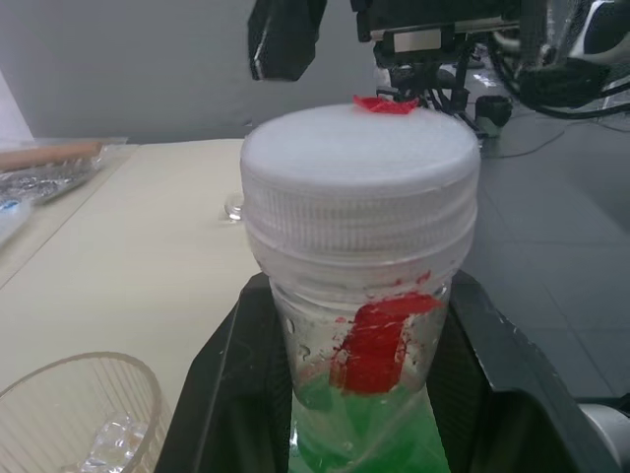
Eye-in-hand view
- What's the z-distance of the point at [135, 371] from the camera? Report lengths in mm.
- I'd estimate 153 mm.
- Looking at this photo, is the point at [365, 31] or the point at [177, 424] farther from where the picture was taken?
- The point at [365, 31] is further.
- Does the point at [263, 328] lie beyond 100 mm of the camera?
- no
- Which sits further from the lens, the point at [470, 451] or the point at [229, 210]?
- My answer is the point at [229, 210].
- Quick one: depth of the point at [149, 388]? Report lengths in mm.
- I'd estimate 145 mm.
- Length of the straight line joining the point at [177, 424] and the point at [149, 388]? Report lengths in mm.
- Straight line: 104 mm.
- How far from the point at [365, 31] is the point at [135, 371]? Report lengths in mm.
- Estimated: 167 mm.
